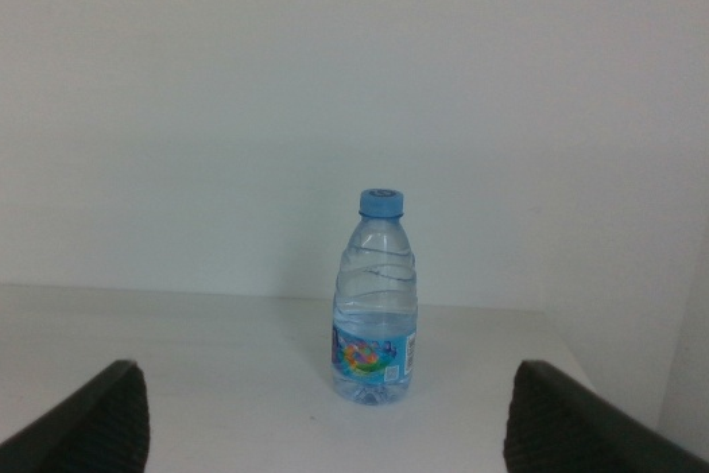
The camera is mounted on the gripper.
the bottle L/R: Right.
sideways offset of the blue cap from fingertips: 5 centimetres right.
axial distance tip to the bottle: 32 centimetres.
